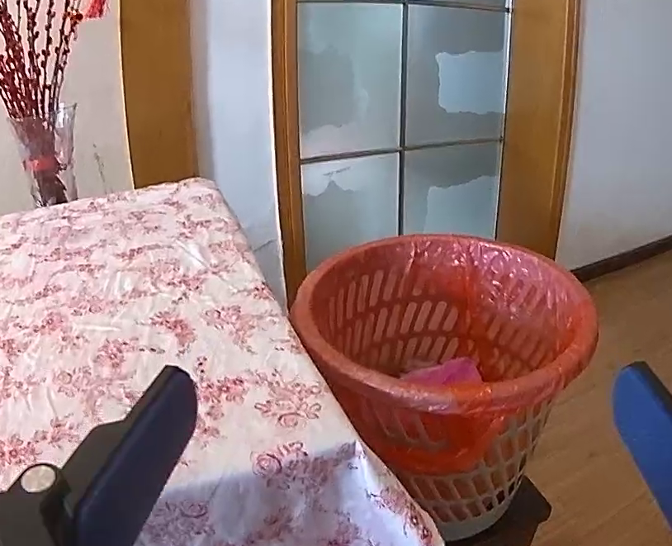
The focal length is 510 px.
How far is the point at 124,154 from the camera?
110.4 cm

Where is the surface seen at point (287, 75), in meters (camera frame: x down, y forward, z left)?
(-0.470, 1.156, 0.125)

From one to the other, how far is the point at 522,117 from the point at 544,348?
4.743 feet

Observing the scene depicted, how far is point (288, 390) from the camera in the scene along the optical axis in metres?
0.344

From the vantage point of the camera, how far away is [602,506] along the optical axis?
990 millimetres

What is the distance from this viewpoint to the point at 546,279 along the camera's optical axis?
501 millimetres

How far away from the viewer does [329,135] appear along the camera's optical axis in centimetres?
160.2

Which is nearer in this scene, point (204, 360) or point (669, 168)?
point (204, 360)

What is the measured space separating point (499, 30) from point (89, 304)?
173.5 cm

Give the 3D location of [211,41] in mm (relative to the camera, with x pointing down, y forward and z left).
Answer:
(-527, 1072, 304)

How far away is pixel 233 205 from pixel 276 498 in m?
1.048

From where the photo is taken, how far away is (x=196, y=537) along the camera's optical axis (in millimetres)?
284

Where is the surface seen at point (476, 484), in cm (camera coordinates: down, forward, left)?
(20.2, 43.8, -12.7)

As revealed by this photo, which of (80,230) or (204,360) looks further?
(80,230)

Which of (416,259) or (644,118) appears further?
(644,118)

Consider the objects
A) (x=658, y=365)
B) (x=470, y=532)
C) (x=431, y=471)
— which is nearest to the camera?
(x=431, y=471)

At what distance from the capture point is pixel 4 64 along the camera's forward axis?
0.638m

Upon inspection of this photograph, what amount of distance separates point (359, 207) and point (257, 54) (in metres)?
0.756

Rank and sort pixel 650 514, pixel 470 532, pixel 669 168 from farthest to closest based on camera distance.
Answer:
pixel 669 168
pixel 650 514
pixel 470 532

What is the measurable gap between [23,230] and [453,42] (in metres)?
1.508

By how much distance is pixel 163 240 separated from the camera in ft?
1.914

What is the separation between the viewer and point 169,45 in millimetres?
1025

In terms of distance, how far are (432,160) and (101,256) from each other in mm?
1448
